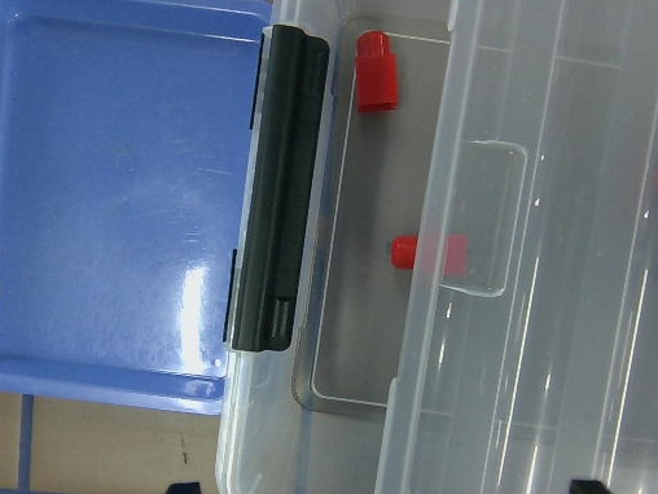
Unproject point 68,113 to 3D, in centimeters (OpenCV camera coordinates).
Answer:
(-21.7, -11.1, 51.0)

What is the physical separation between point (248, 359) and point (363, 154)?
228 mm

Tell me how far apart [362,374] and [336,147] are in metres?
0.191

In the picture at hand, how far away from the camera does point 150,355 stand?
51.1cm

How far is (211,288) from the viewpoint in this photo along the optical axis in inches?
20.01

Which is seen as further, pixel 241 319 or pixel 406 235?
pixel 406 235

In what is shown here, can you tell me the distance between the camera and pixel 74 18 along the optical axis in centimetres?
50.5

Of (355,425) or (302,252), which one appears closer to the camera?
(302,252)

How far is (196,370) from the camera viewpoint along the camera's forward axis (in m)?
0.510

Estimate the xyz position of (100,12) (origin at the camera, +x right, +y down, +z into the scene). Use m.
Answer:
(-0.186, -0.190, 0.499)

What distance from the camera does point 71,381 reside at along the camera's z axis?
0.491 metres

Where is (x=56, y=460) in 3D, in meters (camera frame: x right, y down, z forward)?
(-0.235, 0.185, 0.516)

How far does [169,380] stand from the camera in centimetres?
50.7

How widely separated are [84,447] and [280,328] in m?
0.284

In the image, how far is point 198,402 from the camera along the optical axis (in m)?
0.489

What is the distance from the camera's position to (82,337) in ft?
1.681

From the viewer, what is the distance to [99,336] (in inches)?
20.16

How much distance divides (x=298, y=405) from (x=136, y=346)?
14.6 centimetres

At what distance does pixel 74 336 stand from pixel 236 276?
24.5cm

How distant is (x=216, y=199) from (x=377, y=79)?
0.164m

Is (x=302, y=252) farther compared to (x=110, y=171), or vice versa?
(x=110, y=171)
